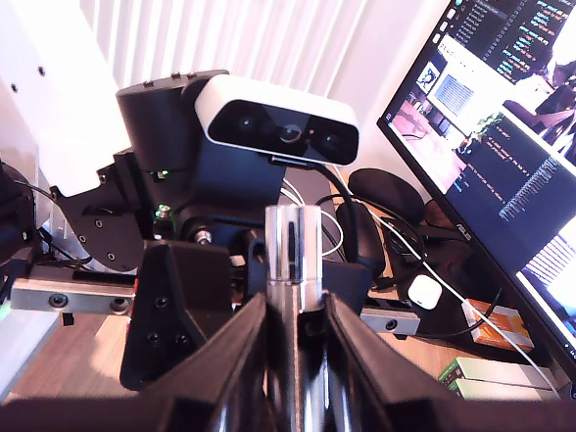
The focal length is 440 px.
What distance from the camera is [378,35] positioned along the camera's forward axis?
92.5 centimetres

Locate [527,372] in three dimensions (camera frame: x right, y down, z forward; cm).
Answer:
(32.4, 21.3, 60.8)

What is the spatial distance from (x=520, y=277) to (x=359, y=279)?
51.2 centimetres

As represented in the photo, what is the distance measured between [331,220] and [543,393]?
401 millimetres

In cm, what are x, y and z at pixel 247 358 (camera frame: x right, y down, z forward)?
(-0.9, 3.1, 9.7)

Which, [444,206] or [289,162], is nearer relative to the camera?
[289,162]

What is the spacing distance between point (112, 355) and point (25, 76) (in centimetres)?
32.1

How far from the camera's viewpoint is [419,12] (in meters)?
0.892

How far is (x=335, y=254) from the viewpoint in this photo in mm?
737

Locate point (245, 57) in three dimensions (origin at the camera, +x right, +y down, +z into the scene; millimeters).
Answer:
(-90, -335, 939)

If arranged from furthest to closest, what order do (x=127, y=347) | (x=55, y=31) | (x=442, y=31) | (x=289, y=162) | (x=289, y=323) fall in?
(x=442, y=31) > (x=55, y=31) > (x=289, y=162) > (x=127, y=347) > (x=289, y=323)

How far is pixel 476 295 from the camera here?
74.2 cm

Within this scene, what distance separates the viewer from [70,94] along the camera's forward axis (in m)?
0.265

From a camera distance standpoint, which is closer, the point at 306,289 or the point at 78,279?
the point at 306,289

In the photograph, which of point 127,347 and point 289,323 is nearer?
point 289,323

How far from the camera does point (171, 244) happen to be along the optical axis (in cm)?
15.7

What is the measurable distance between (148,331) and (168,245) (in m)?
0.033

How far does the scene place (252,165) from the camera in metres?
0.221

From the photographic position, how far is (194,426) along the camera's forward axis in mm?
66

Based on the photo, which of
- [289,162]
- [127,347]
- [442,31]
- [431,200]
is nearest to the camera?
[127,347]

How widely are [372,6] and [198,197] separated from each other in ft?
2.643

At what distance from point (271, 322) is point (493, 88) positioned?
0.705 meters

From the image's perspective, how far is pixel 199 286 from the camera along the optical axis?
155mm
